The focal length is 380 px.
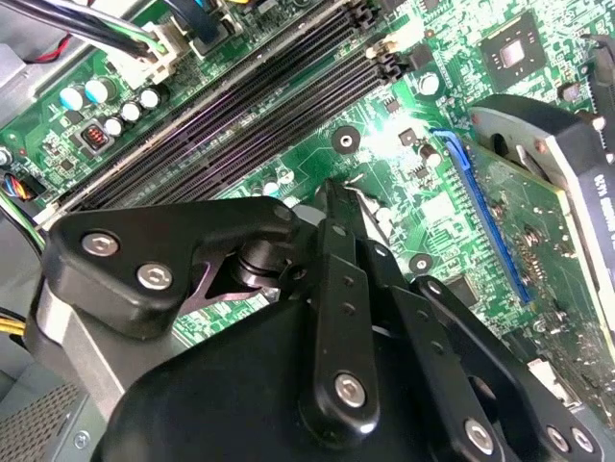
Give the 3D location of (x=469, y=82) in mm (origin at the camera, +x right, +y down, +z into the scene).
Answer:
(65, -58, 151)

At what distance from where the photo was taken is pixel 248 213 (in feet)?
0.36

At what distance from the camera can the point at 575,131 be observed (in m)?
0.09

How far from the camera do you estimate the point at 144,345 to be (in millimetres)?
73

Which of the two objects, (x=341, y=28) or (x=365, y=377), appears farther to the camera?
(x=341, y=28)

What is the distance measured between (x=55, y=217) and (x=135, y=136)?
1.71 inches

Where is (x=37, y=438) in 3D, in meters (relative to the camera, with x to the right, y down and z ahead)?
(-0.102, 0.080, 0.143)

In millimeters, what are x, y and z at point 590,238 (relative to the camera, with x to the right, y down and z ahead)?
(78, 3, 104)

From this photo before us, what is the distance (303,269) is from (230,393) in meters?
0.05

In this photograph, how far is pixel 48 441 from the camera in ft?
0.45

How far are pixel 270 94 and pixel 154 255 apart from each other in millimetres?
90

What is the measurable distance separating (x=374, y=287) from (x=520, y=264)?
0.09 meters

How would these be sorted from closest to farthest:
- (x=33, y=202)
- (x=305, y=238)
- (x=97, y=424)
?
1. (x=305, y=238)
2. (x=97, y=424)
3. (x=33, y=202)

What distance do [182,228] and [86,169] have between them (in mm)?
95

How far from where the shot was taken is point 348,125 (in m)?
0.15

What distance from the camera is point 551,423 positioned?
86mm

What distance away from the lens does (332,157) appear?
16.2cm

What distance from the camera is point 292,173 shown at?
16.4 centimetres

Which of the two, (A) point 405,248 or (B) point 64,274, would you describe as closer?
(B) point 64,274

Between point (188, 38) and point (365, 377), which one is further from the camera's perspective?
point (188, 38)

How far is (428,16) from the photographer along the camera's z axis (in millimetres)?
139

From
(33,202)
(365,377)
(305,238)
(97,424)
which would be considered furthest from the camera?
(33,202)

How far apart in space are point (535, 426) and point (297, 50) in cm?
13.1
